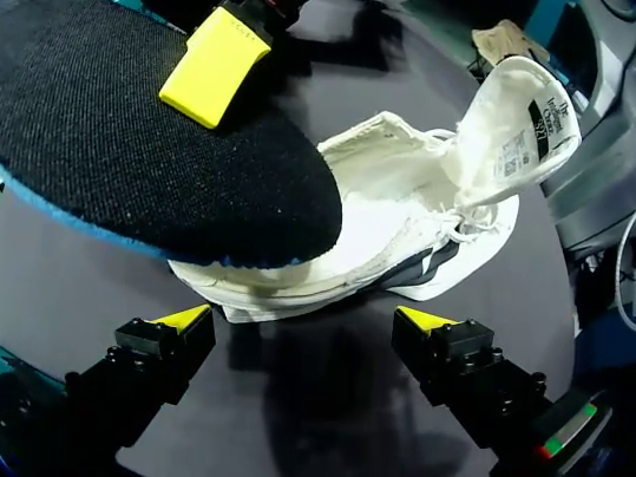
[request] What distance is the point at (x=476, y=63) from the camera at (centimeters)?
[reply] approx. 149.9 centimeters
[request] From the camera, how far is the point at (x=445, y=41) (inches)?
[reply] approx. 68.9 inches
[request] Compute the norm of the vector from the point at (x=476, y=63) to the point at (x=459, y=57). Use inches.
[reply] approx. 9.9 inches
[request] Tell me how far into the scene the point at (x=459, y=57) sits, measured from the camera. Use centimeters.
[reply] approx. 166.3 centimeters
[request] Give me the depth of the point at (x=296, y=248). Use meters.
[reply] approx. 0.076 meters
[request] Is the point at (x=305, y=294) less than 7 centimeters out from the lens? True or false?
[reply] false
